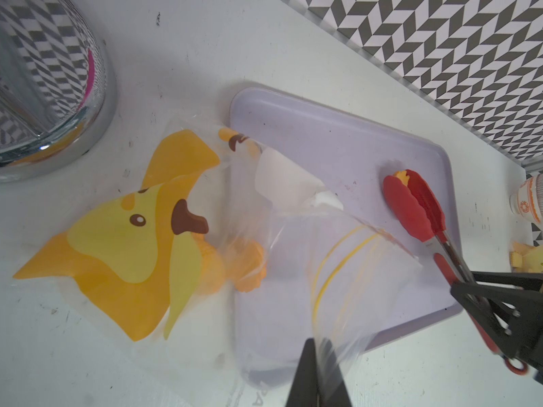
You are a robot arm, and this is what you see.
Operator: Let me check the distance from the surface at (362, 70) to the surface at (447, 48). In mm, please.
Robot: 141 mm
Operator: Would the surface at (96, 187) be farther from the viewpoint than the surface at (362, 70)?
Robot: Nope
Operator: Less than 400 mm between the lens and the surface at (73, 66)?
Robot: Yep
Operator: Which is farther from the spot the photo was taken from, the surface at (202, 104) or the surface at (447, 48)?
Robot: The surface at (447, 48)
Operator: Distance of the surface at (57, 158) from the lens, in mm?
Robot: 178 mm
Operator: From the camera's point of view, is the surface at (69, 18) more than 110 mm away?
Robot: Yep
